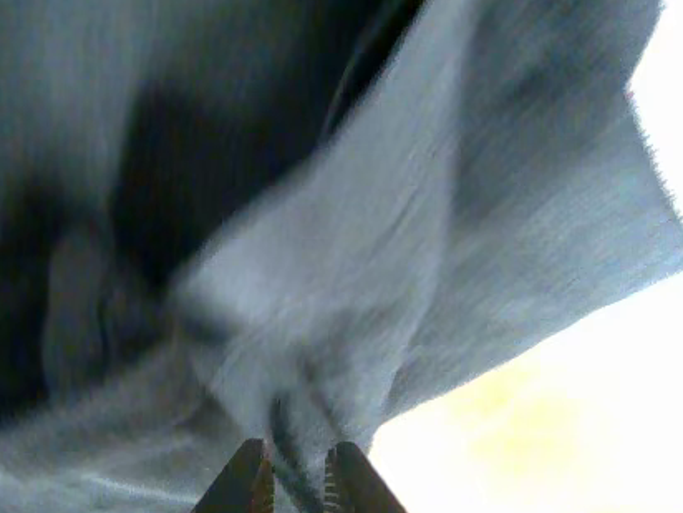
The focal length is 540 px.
The spot at pixel (514, 45) and the spot at pixel (360, 405): which one is nearer to the camera? Answer in a sentence. Answer: The spot at pixel (514, 45) is closer.
Q: distance between the spot at pixel (501, 68) and the spot at pixel (348, 112) (cm)? Tell me briefly. Answer: Best guess: 3.2 centimeters.
Which object, the spot at pixel (501, 68) or the spot at pixel (48, 357), has more distance to the camera? Tell me briefly. Answer: The spot at pixel (48, 357).
From where this photo was taken, how far away is the spot at pixel (348, 112) (cm)? Tell me briefly. Answer: Looks like 11.1 centimeters.
What is the distance between the camera and the spot at pixel (294, 122) (cm)? Tell me briefly. Answer: Somewhere near 11.3 centimeters.
What depth would a depth sensor at the camera report for the spot at pixel (383, 135) (cm)? Answer in a sentence. Answer: That's 11.5 centimeters.
Please compute the straight-line distance between the spot at pixel (383, 135) and the spot at pixel (48, 357). In cm, please. Answer in a sentence. Answer: They're about 10.4 centimeters apart.
need distance the spot at pixel (514, 45) to the spot at pixel (360, 405)
In cm, please. Tell me briefly. Answer: Looks like 9.9 centimeters.
